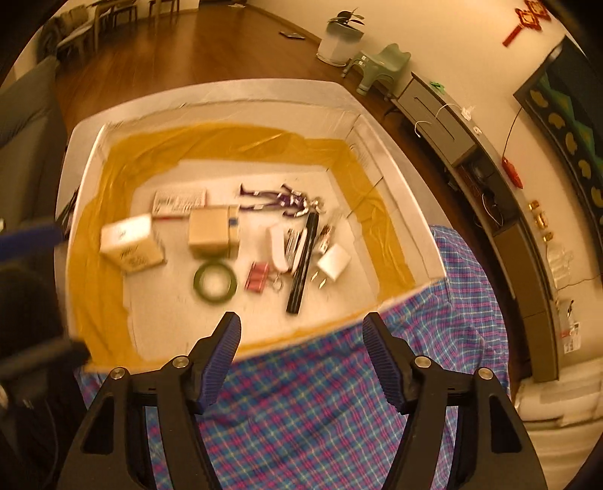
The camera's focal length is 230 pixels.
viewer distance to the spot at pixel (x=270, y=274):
267 mm
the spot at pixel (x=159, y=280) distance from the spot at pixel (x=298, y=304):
160 mm
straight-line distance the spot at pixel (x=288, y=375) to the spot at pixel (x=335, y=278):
123 mm
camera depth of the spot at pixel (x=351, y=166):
292 mm
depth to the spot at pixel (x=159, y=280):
223 mm
